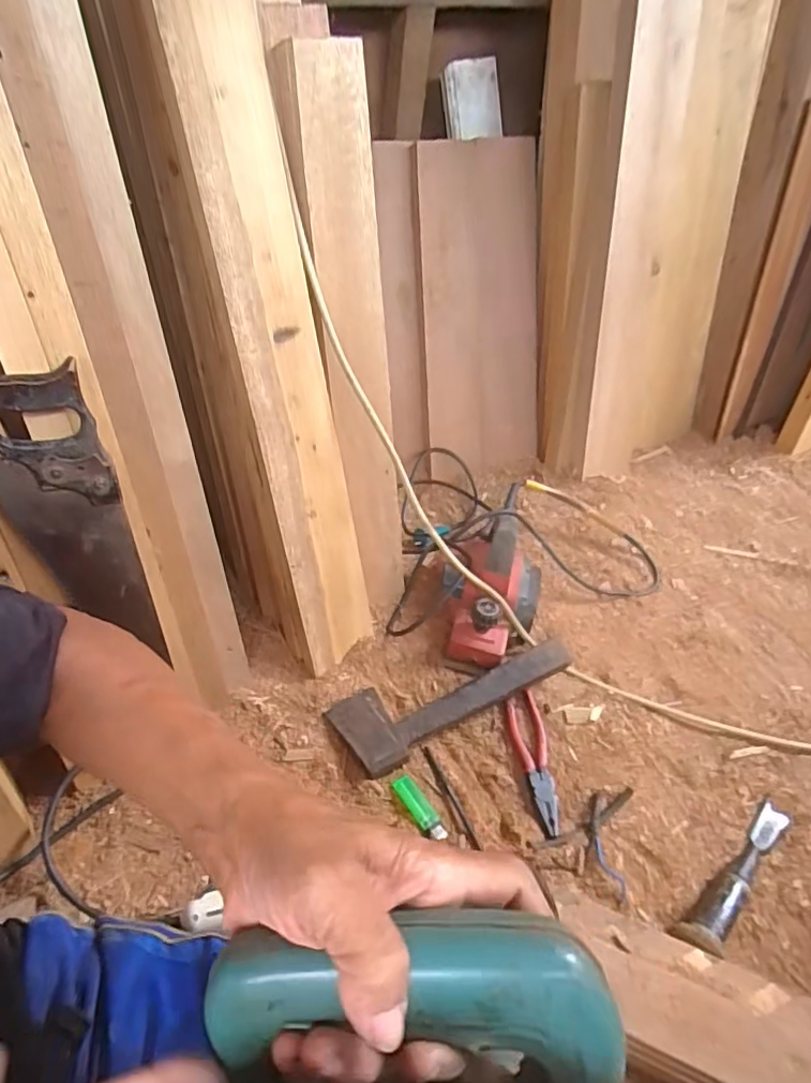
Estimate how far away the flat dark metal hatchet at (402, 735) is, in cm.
81.2
